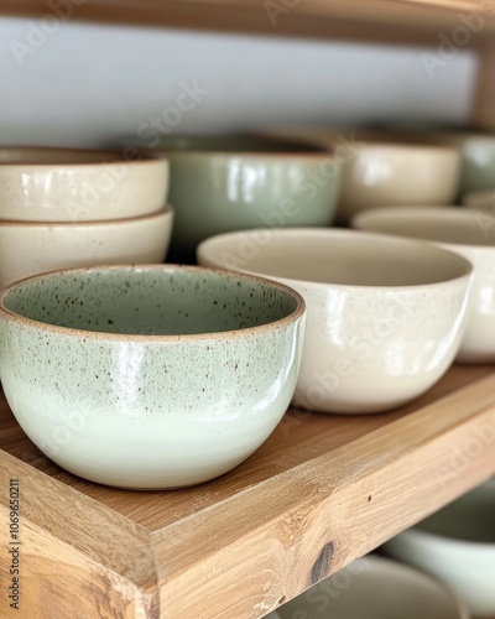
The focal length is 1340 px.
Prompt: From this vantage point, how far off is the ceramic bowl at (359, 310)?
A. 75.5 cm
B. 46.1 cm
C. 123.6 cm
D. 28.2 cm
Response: A. 75.5 cm

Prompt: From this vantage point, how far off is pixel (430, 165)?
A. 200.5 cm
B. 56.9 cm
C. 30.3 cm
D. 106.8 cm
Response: D. 106.8 cm

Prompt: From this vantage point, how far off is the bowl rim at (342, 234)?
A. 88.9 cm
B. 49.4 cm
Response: A. 88.9 cm

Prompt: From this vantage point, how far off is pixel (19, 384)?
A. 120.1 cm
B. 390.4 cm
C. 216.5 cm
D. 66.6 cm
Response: D. 66.6 cm

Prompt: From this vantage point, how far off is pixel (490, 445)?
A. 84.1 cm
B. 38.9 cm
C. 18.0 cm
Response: A. 84.1 cm

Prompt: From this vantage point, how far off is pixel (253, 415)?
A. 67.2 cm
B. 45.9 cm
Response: A. 67.2 cm

